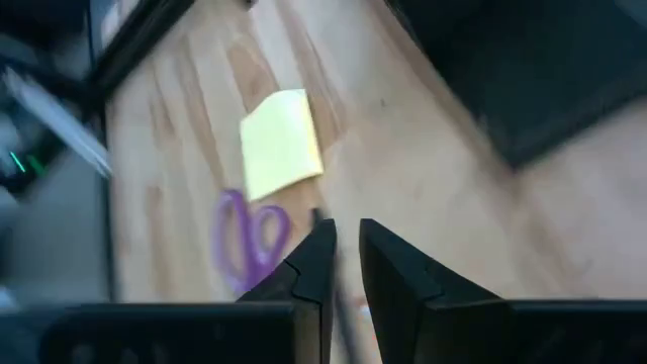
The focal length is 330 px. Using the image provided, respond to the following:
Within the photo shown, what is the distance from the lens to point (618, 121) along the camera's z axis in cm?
15.3

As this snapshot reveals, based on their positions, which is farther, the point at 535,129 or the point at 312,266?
the point at 535,129

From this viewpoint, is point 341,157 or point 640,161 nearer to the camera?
point 640,161

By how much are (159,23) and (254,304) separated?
480 mm

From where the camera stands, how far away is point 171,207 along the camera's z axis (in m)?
0.338

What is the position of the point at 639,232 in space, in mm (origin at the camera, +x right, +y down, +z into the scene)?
(138, 22, 141)

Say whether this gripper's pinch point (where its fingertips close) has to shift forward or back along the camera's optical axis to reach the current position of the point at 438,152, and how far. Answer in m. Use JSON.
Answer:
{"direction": "forward", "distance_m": 0.088}

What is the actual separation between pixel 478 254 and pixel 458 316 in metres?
0.144

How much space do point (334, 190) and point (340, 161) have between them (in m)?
0.021

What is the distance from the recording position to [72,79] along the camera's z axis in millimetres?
440

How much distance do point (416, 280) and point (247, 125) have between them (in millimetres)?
251

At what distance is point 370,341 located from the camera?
0.197 meters

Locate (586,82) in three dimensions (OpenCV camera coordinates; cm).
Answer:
(12.9, -4.8, 15.9)

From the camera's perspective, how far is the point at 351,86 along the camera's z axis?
0.797ft

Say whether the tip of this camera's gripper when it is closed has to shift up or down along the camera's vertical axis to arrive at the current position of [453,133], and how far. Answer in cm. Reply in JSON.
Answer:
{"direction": "up", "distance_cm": 4.6}

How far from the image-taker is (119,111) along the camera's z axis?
45.5 cm

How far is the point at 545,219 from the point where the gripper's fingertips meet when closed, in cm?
11.2

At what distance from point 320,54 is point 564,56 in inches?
6.48

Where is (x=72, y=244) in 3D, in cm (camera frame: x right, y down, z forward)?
(-34.8, 8.8, 45.4)

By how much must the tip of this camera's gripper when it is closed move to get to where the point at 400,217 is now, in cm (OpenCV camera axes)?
(3.8, 0.4, 9.3)

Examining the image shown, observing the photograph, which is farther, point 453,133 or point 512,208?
point 453,133

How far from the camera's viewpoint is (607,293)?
0.469ft

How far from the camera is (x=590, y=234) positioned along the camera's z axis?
0.150 meters

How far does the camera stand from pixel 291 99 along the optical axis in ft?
0.850

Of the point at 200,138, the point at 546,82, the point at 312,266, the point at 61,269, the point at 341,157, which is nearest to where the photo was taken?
the point at 312,266

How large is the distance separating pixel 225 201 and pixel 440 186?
18.5 cm

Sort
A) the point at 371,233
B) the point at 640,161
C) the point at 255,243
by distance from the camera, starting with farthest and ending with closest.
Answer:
the point at 255,243, the point at 640,161, the point at 371,233
